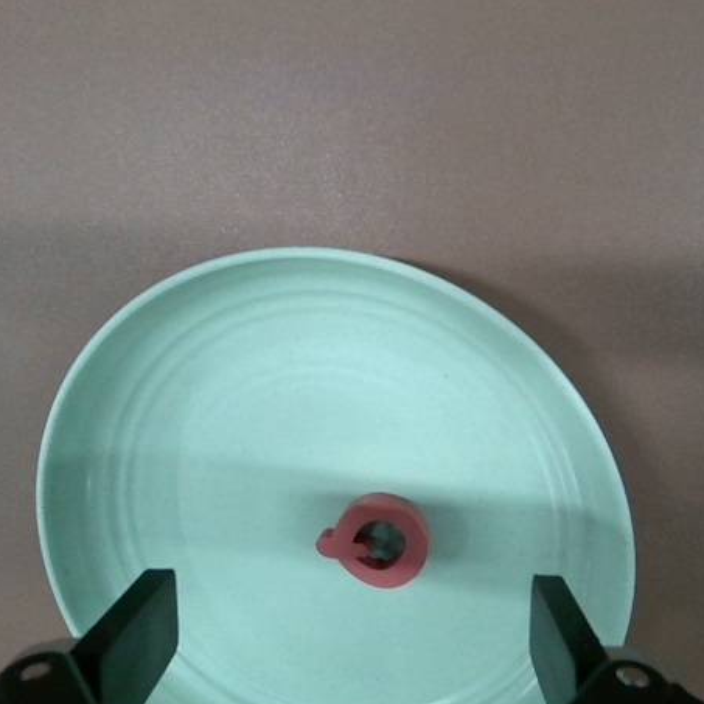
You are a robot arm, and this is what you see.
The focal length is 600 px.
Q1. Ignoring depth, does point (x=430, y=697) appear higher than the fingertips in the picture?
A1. no

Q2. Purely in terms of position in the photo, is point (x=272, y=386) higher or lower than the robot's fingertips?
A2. higher

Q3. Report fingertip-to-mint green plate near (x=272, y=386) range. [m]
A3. 0.081

